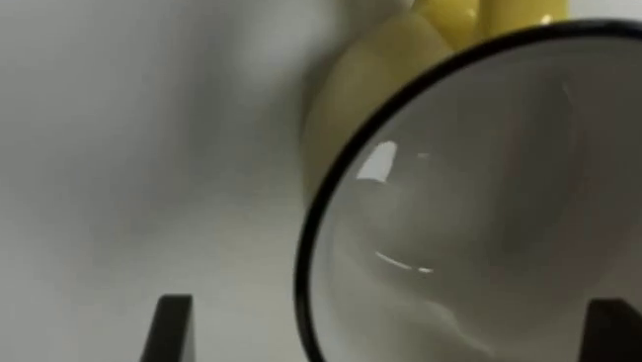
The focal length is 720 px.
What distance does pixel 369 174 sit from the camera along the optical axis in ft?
0.671

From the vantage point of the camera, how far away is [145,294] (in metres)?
0.218

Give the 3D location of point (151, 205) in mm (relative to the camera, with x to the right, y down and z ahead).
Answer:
(-49, 7, 207)

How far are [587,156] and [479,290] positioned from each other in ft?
0.147

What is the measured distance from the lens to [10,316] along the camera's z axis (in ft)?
0.714

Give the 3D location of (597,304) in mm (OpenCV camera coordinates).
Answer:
(58, 26, 158)

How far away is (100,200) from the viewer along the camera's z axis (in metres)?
0.206

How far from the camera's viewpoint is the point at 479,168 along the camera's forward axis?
205 millimetres

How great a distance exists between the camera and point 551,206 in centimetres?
20.2

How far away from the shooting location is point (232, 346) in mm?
227

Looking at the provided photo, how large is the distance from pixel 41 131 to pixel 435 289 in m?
0.118

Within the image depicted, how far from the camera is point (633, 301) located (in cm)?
18.0

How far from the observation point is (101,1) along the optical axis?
18.6cm

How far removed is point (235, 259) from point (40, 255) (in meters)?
0.059

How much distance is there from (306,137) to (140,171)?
0.159ft

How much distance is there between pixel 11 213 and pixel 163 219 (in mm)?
45

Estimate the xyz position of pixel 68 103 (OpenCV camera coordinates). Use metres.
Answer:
(-0.069, -0.021, 0.194)

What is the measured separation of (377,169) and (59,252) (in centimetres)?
9.7
